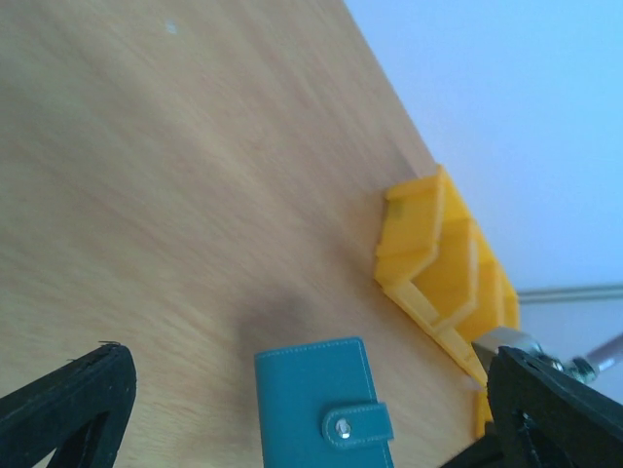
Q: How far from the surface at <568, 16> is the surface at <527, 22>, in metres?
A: Around 0.045 m
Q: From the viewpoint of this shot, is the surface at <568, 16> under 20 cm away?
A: No
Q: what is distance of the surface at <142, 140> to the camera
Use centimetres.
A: Around 24.6 cm
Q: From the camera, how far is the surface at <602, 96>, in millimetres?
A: Around 534 mm
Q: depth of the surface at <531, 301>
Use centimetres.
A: Around 93.1 cm
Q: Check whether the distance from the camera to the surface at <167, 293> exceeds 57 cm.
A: No
